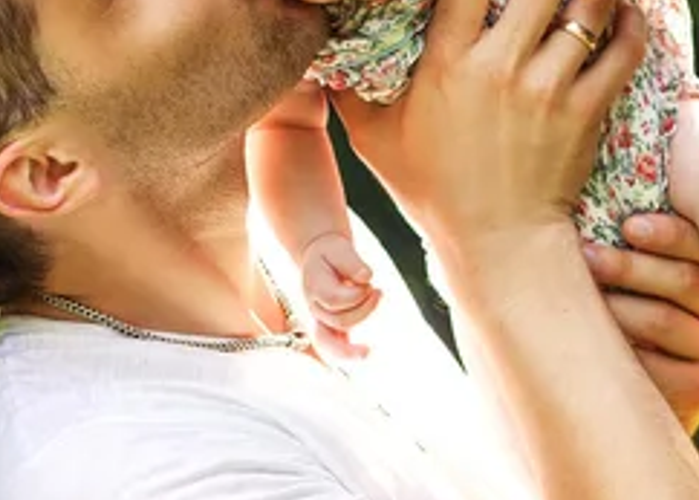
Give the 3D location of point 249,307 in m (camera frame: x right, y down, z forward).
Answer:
(-0.10, 0.06, 2.51)

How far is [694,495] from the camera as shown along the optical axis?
2265 mm

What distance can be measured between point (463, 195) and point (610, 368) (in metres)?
0.25

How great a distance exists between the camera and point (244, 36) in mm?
2376

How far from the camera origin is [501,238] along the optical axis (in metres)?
2.44

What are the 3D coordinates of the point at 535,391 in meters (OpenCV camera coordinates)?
(0.17, 0.13, 2.32)

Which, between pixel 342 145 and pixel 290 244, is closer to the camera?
pixel 290 244

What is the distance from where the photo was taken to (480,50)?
251cm

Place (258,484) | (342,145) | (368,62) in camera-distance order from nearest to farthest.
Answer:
(258,484), (368,62), (342,145)

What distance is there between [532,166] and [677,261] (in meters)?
0.24

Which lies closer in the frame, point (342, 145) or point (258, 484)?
point (258, 484)

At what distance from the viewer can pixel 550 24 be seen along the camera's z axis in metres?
2.54

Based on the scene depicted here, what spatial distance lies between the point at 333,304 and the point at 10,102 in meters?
0.46

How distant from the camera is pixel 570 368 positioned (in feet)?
7.65

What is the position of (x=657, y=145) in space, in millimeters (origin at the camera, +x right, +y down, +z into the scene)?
(323, -109, 2643)

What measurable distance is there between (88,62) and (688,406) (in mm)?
755

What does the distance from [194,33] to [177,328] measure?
0.95ft

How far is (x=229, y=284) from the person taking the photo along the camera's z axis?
2485 millimetres

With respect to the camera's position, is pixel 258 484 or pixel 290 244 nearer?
pixel 258 484

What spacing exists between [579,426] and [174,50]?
0.50 m

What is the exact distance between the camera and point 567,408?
231cm

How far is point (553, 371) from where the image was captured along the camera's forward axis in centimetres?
233

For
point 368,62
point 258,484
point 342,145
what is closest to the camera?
point 258,484
